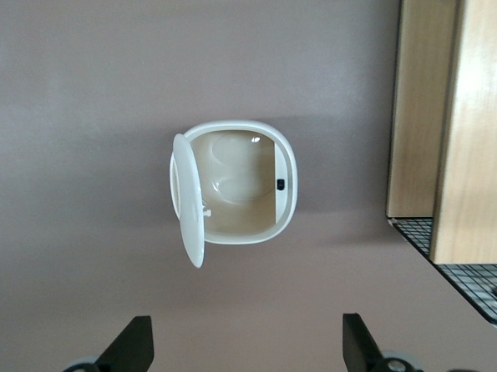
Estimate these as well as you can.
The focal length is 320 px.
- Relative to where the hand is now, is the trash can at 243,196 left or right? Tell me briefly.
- Confirmed: left.
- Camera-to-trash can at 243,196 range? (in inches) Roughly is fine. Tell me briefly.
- Around 18 inches.
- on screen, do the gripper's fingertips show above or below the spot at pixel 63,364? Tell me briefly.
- In the camera image, the gripper's fingertips are above the spot at pixel 63,364.
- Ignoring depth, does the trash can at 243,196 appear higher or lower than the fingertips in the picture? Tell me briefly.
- The trash can at 243,196 is higher in the picture.
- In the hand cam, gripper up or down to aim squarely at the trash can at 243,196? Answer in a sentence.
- Head up to aim at the trash can at 243,196.
